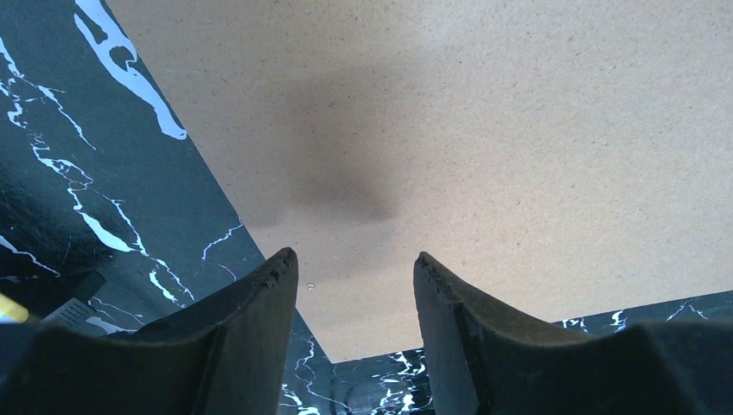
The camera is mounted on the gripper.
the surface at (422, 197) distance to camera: 16.1 centimetres.
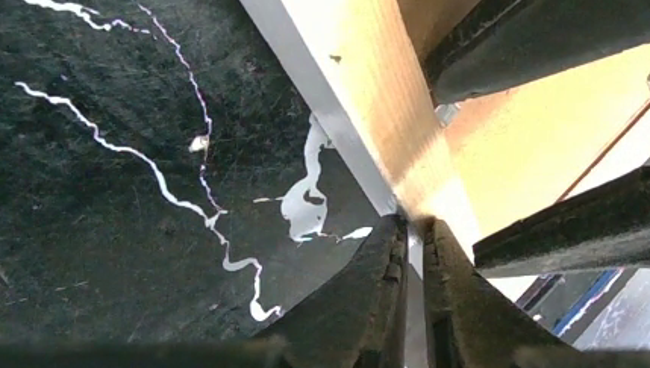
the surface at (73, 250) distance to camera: 11.4 centimetres.
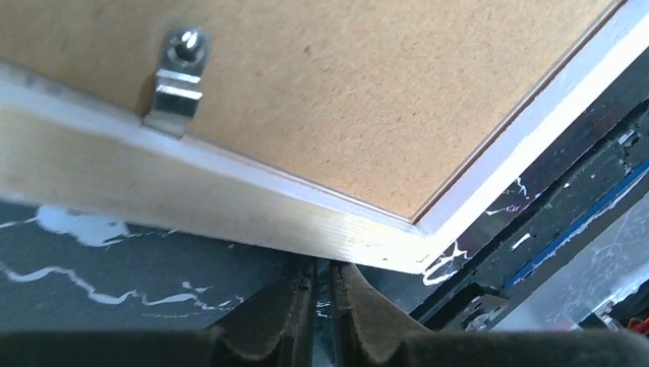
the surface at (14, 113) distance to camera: 7.3 centimetres.
